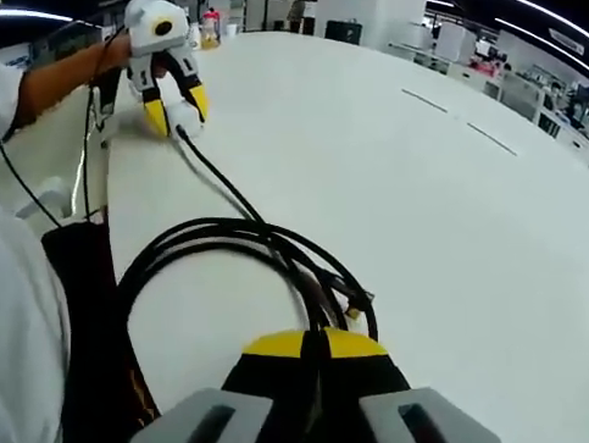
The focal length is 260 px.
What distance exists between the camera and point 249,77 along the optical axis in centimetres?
48.4

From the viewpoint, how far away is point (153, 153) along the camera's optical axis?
0.837ft

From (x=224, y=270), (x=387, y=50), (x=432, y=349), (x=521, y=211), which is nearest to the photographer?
(x=432, y=349)

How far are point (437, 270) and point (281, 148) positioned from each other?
19.2 cm

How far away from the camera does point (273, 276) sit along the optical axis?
15.8 centimetres

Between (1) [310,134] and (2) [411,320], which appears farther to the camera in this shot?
(1) [310,134]

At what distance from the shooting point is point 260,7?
4.709 m

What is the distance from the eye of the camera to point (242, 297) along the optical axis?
0.145 metres

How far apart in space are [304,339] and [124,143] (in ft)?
1.070

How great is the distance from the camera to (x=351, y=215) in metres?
0.198

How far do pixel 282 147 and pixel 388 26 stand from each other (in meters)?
3.260

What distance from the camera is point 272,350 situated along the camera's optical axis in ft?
0.282

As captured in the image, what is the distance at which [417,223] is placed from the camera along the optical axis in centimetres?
19.5

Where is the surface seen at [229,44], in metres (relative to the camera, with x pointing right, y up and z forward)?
(-0.321, 0.826, 0.975)

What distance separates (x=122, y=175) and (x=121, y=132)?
5.23 inches

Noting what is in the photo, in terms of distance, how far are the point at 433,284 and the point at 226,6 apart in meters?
7.367

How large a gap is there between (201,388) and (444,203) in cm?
24.4

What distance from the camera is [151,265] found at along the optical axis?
155 mm

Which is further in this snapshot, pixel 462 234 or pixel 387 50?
pixel 387 50

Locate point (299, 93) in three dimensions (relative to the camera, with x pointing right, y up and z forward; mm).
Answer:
(5, 220, 405)

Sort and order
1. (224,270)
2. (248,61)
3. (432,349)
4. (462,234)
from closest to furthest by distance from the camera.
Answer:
(432,349), (224,270), (462,234), (248,61)

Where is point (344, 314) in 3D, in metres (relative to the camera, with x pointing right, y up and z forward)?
(0.029, -0.054, 0.142)
